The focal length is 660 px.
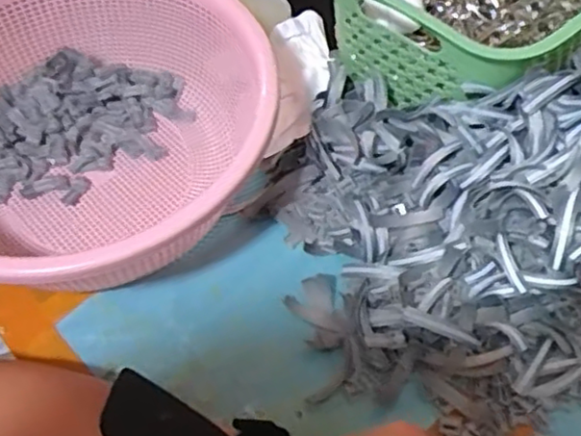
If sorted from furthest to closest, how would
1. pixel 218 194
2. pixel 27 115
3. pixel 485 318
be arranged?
pixel 27 115 → pixel 485 318 → pixel 218 194

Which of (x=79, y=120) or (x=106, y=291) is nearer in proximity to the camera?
(x=106, y=291)

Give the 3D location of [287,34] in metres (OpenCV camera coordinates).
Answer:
(-0.003, -0.162, 0.579)

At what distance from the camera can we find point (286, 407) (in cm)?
41.9

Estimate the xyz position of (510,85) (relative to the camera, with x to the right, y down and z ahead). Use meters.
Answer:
(0.151, -0.092, 0.464)

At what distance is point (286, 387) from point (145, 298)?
114 mm

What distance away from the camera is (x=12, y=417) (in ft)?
1.134

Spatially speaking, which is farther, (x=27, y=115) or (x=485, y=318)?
(x=27, y=115)

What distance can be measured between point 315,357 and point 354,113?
0.194 meters

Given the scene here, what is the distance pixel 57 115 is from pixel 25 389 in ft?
0.831

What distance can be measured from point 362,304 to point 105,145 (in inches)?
9.41

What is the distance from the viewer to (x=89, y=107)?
1.775 ft

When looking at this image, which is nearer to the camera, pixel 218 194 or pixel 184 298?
pixel 218 194

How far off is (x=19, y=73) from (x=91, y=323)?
22.6cm

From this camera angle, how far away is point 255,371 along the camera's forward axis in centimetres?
43.9

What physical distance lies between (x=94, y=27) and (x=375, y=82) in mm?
236

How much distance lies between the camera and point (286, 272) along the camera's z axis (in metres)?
0.473

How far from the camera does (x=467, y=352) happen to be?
0.433m

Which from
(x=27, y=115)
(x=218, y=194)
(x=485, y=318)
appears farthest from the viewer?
(x=27, y=115)

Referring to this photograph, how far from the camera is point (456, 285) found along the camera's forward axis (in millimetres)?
446

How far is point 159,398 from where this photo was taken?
1.105 feet

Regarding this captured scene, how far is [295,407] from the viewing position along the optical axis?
41.7 centimetres

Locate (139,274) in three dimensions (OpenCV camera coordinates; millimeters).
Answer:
(-103, 39, 451)
